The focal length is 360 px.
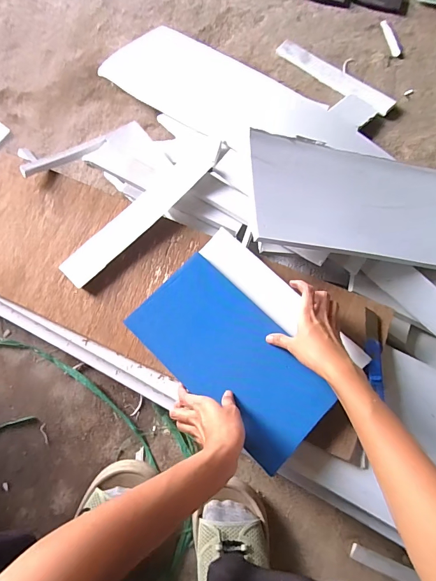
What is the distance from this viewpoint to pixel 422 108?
2.513 feet

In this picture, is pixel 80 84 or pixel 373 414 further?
pixel 80 84

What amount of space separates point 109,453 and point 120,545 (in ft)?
0.986

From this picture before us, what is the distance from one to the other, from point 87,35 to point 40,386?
0.824 meters

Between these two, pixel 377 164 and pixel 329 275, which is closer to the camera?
pixel 329 275

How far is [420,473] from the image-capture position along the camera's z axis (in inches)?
12.24

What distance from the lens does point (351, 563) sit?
20.36 inches

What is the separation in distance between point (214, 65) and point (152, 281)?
0.549 metres

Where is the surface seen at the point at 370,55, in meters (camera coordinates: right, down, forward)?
(0.348, -0.539, 0.819)

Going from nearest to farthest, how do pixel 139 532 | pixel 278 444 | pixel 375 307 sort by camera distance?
1. pixel 139 532
2. pixel 278 444
3. pixel 375 307

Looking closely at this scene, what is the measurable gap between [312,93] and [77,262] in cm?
61.7

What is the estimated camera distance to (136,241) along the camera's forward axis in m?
0.570

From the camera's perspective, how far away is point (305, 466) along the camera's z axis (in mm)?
497

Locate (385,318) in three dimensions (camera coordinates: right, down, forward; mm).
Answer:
(246, 42, 523)

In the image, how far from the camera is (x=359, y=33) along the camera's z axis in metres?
0.837

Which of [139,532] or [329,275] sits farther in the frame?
[329,275]

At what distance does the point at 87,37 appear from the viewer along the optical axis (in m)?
0.863

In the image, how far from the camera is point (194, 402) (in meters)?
0.451

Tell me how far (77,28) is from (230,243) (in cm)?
74.5

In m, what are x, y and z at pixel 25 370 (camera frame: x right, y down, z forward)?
(-0.321, 0.133, 0.594)

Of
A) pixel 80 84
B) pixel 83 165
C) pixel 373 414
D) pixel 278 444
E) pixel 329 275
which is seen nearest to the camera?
pixel 373 414

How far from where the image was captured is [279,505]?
534mm

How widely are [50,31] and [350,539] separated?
3.980 feet
